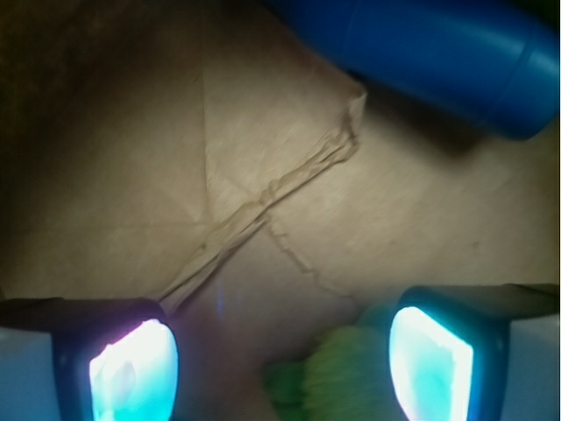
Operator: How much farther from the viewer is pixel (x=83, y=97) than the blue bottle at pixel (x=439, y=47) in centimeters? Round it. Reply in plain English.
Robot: Relative to the blue bottle at pixel (x=439, y=47), pixel (x=83, y=97) is further back by 4 cm.
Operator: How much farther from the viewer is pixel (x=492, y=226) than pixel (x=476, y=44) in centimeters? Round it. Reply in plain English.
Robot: Relative to pixel (x=476, y=44), pixel (x=492, y=226) is further back by 3 cm.
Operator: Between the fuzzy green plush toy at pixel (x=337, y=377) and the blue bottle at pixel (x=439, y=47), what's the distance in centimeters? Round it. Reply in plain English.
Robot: The direct distance between the fuzzy green plush toy at pixel (x=337, y=377) and the blue bottle at pixel (x=439, y=47) works out to 9 cm.
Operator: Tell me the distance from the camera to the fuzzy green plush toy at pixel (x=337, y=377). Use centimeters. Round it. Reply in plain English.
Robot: The estimated depth of the fuzzy green plush toy at pixel (x=337, y=377) from the camera is 8 cm.
